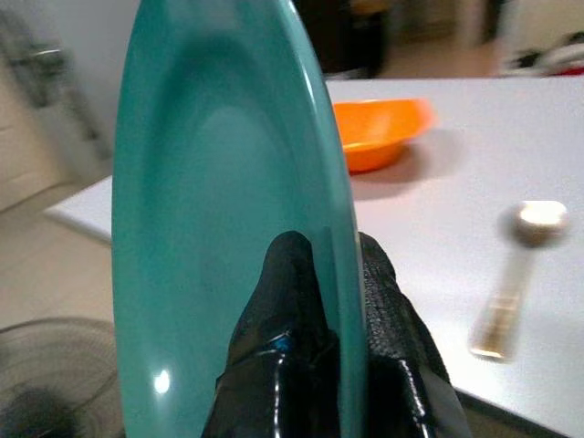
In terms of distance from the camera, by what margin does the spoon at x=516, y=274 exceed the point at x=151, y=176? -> roughly 12.5 centimeters
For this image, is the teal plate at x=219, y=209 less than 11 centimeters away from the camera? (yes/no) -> no
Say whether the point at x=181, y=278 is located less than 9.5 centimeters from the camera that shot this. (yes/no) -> no
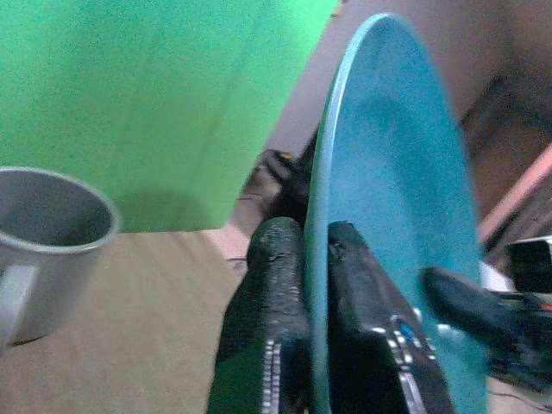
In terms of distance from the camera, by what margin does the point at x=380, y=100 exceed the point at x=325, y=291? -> roughly 9.1 centimeters
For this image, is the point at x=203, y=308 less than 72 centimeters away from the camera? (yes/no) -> yes
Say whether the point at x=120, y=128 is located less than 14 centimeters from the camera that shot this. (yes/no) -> no
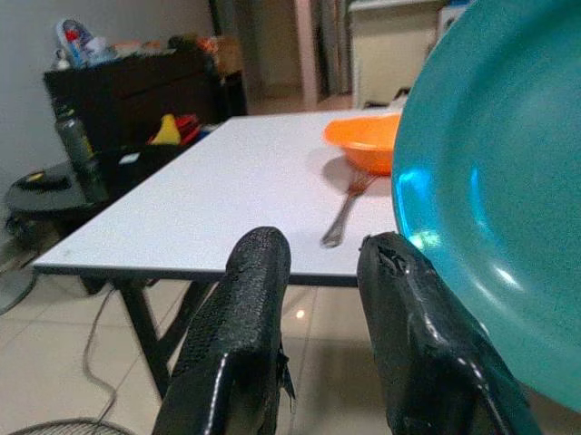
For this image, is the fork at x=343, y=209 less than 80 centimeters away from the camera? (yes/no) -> yes
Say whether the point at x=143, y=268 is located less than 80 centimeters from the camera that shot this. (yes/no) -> yes
